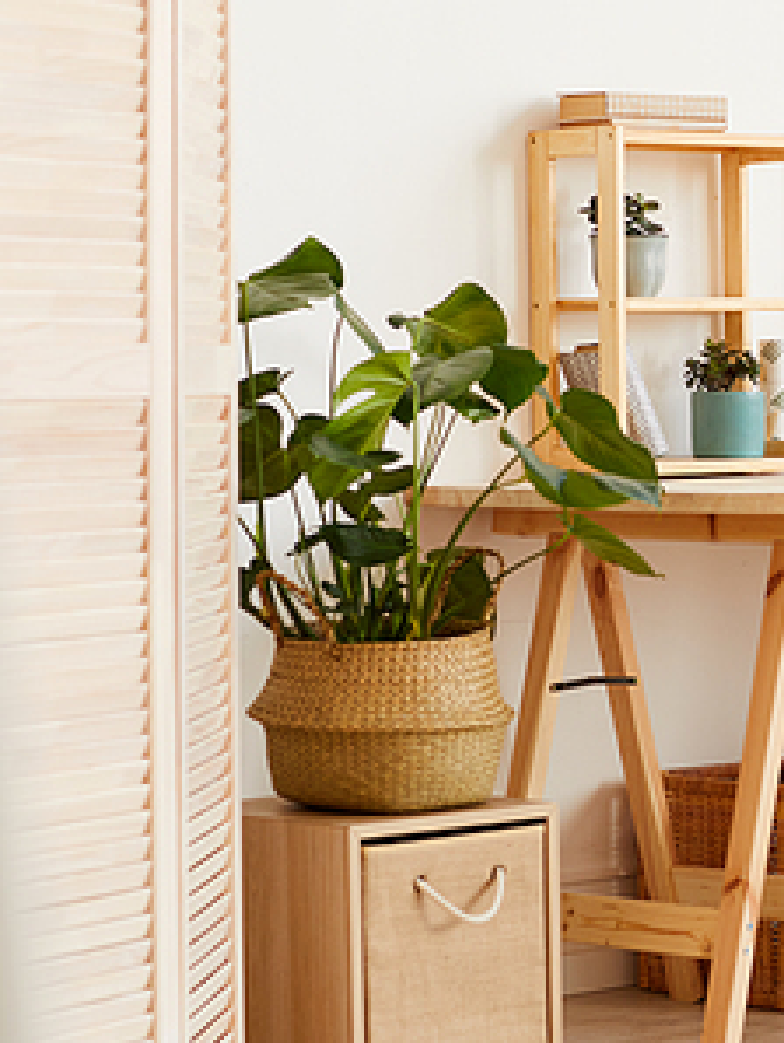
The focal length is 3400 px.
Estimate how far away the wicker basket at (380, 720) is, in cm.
406.2
